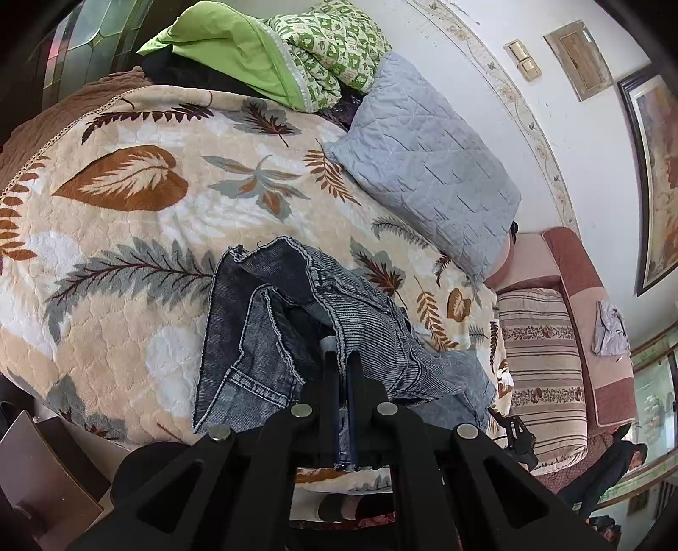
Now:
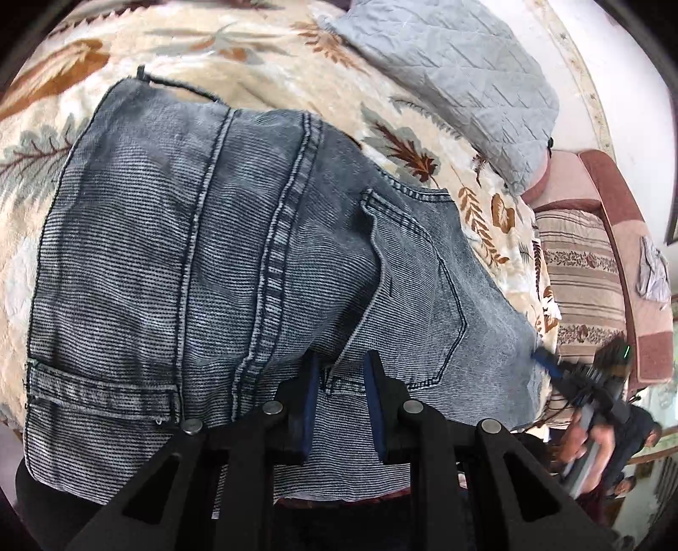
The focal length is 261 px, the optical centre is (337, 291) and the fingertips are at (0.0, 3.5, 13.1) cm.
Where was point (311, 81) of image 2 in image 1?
[320, 224]
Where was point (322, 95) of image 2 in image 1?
[326, 237]
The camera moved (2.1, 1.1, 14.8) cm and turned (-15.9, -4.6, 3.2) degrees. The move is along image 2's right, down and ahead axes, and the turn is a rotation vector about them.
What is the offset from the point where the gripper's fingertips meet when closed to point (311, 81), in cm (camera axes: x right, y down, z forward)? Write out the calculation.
In image 1: (320, 224)
Lens distortion: too large to triangulate
Estimated depth ~ 20.3 cm
Right of the camera ~ -2.7 cm
Down from the camera ~ -21.7 cm
Offset = (right, down, depth) - fingertips = (-2.7, -21.7, 20.3) - (0.0, 3.5, 13.1) = (-2.7, -25.2, 7.2) cm
Would the fingertips close on that exact spot? no
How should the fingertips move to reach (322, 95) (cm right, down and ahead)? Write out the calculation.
In image 1: (326, 237)
Lens distortion: too large to triangulate
Estimated depth ~ 20.7 cm
Right of the camera ~ -1.6 cm
Down from the camera ~ -19.8 cm
Offset = (right, down, depth) - fingertips = (-1.6, -19.8, 20.7) - (0.0, 3.5, 13.1) = (-1.6, -23.3, 7.6) cm
Would the fingertips close on that exact spot? no
